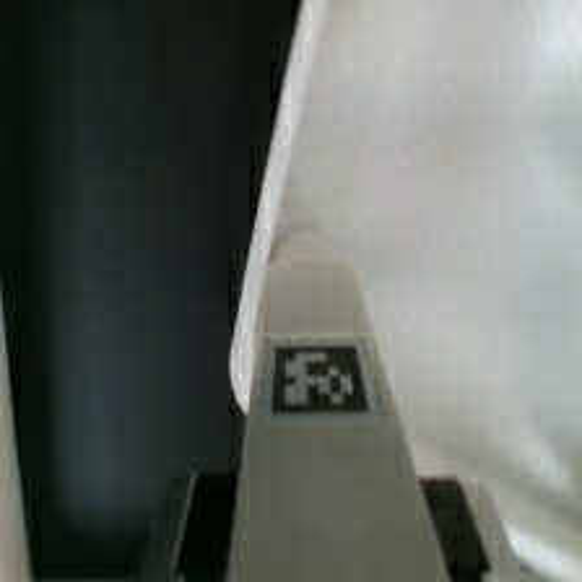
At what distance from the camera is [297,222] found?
6.74 inches

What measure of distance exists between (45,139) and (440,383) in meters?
0.175

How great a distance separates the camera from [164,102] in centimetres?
16.4

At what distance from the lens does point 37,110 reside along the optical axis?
0.163m

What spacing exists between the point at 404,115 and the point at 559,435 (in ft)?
0.367

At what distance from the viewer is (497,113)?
6.56 inches

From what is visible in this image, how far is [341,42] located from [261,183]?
45 mm

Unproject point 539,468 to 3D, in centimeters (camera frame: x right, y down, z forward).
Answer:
(11.3, 4.8, 19.1)

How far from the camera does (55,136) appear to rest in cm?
16.4

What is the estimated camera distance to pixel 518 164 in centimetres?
17.0

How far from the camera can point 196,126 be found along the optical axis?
0.165 metres

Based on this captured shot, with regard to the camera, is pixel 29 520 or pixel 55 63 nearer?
pixel 55 63

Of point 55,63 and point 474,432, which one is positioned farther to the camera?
point 474,432

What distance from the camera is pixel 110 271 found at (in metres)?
0.173

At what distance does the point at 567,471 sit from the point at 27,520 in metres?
0.251

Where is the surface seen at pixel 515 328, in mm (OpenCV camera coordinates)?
(97, 10, 181)

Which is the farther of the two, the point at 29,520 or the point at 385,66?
the point at 29,520

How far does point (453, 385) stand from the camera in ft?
0.603

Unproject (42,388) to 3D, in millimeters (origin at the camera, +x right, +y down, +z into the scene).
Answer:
(-110, 25, 180)

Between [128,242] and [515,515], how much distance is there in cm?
18.8

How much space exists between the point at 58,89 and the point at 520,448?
0.709ft
